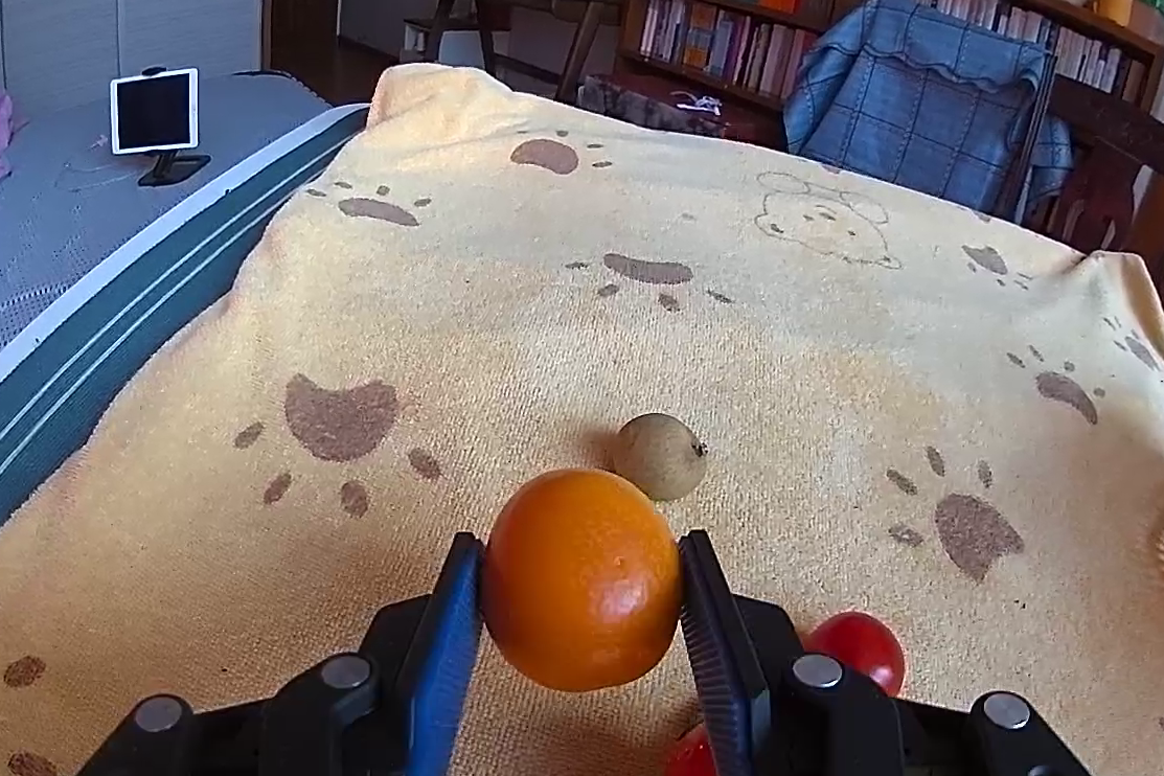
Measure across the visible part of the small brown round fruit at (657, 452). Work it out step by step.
Physical span ≈ 2.9 cm
Endpoints: (622, 426), (698, 484)
Span in pixels = √((698 − 622)² + (484 − 426)²) = 96 px
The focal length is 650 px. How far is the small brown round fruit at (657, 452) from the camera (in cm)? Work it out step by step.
Depth = focal length × physical span / span in pixels = 650 × 2.9 / 96 = 19.6 cm
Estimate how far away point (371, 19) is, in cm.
397.9
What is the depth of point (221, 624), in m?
0.139
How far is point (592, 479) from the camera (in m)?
0.114
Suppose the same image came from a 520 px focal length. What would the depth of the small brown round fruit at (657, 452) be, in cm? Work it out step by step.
Depth = focal length × physical span / span in pixels = 520 × 2.9 / 96 = 15.7 cm
